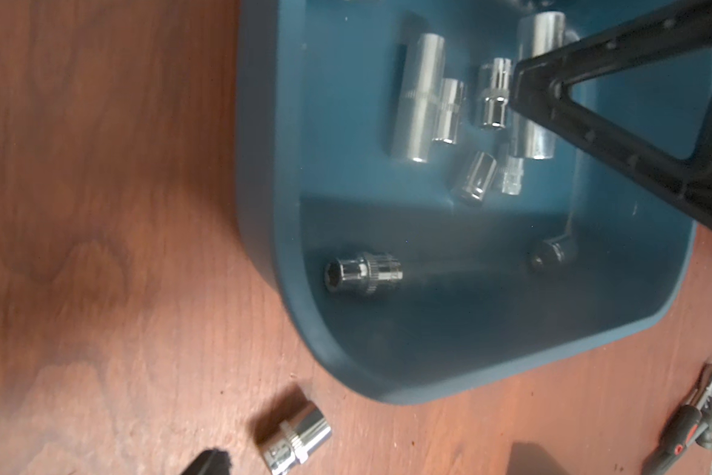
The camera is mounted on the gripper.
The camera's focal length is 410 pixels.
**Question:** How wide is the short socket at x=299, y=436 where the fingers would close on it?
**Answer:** 1.6 cm

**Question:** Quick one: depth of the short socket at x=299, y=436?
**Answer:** 15.2 cm

